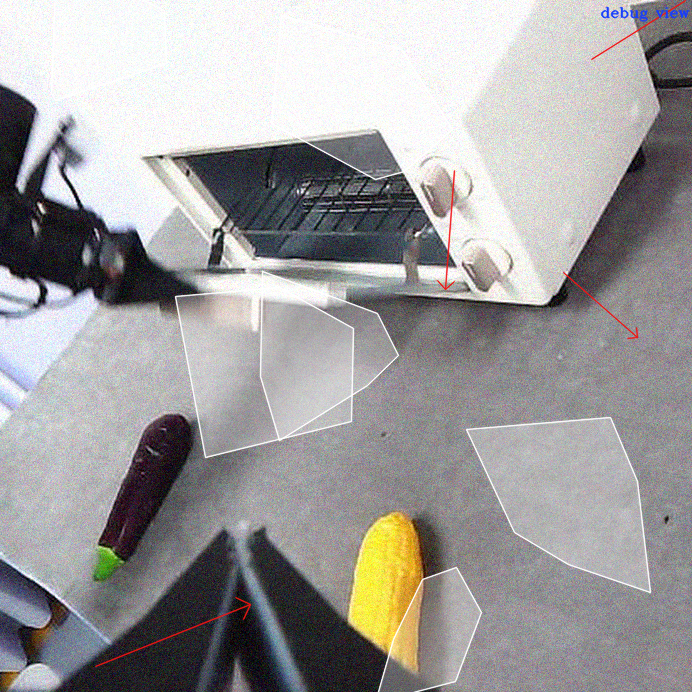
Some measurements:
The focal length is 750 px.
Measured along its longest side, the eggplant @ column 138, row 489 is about 167 mm.
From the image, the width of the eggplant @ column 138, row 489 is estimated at 40 mm.
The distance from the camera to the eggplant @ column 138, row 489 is 683 mm.
